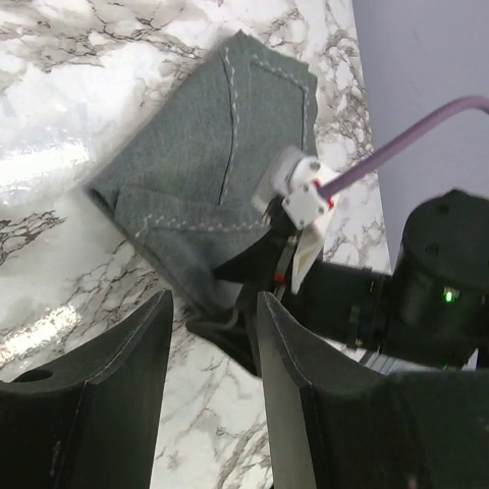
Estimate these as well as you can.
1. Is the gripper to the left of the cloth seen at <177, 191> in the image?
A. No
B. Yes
A
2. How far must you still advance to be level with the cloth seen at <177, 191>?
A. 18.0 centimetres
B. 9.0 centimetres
A
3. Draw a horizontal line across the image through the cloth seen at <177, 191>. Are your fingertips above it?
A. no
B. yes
A
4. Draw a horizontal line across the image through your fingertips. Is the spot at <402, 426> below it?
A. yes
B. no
A
